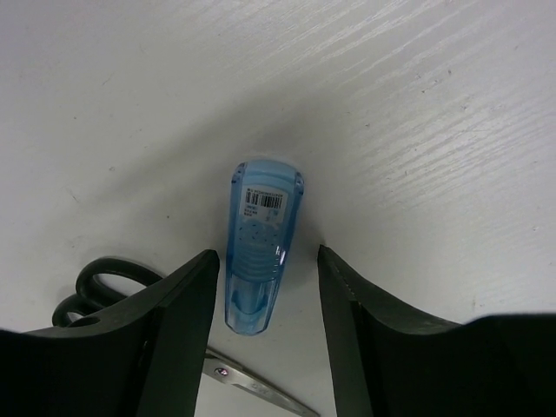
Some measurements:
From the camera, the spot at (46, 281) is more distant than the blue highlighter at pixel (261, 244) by 3 centimeters.
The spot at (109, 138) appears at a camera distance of 13 centimeters.
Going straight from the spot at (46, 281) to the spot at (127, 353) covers 13 centimeters.
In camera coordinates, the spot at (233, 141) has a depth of 13 centimeters.
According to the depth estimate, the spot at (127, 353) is 6 centimeters from the camera.
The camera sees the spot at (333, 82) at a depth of 12 centimeters.
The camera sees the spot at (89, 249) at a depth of 15 centimeters.
